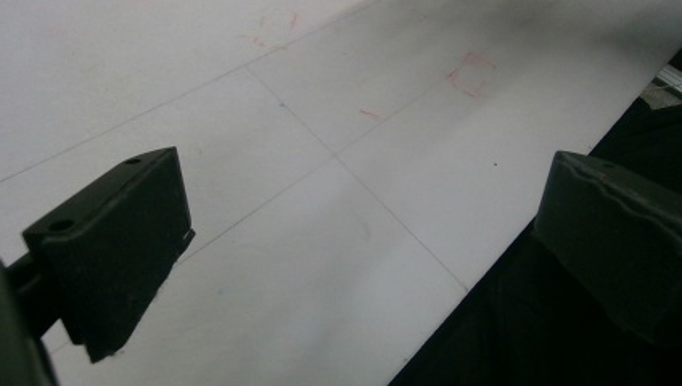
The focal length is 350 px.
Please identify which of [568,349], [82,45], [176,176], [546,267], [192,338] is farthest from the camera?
[82,45]

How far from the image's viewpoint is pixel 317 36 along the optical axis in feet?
0.852

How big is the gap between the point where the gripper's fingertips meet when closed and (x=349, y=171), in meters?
0.101

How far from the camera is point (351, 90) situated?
23.9cm

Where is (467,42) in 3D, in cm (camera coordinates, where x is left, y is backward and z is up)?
(-10.2, -28.2, 12.2)

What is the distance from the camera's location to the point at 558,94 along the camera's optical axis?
0.886 ft

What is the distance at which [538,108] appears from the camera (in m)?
0.259

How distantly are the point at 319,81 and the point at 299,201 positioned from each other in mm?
93

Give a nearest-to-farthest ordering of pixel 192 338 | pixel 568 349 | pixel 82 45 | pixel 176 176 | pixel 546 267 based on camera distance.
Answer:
pixel 176 176
pixel 192 338
pixel 568 349
pixel 546 267
pixel 82 45

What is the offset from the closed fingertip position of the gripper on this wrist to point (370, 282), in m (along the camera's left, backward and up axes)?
(-0.010, -0.071, -0.050)

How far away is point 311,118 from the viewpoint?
0.733 feet

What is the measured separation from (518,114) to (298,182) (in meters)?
0.170

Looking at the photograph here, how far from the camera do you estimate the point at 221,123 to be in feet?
0.693

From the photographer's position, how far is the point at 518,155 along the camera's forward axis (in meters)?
0.235

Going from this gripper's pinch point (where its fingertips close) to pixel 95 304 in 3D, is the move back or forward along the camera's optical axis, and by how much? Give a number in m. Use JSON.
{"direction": "back", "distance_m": 0.048}

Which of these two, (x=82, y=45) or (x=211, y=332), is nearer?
(x=211, y=332)

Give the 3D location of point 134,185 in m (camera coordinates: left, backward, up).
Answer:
(0.041, -0.068, 0.001)

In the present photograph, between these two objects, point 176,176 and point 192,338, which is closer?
point 176,176

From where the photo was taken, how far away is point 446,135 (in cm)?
23.3

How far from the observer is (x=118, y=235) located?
0.064 meters

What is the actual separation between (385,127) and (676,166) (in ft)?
0.648

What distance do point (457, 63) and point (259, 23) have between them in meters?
0.153

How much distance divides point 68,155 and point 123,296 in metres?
0.166

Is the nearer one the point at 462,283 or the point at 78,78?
the point at 462,283

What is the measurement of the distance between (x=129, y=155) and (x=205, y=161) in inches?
1.60

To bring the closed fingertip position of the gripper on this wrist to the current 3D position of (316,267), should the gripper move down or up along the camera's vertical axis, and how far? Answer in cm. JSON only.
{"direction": "down", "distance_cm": 4.3}

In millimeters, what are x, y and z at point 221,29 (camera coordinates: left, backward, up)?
(86, -249, 117)
